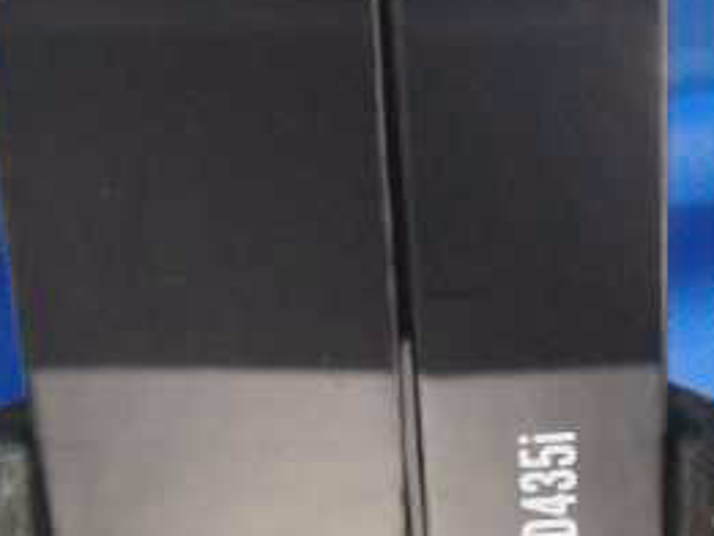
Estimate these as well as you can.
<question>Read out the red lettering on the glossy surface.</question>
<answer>The lettering is white, not red, and the visible part looks like "D435i", with its first character partly cut off.</answer>
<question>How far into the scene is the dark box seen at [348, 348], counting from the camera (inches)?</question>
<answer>Around 5.6 inches</answer>
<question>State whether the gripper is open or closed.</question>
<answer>It looks open, with what seem to be its dark fingers apart at the lower left and right edges.</answer>
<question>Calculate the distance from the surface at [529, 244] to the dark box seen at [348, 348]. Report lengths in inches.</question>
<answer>Around 0.7 inches</answer>
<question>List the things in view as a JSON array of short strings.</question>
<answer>["dark glossy box-like object with a seam", "printed lettering", "blue background", "dark parts at the lower left and right edges"]</answer>
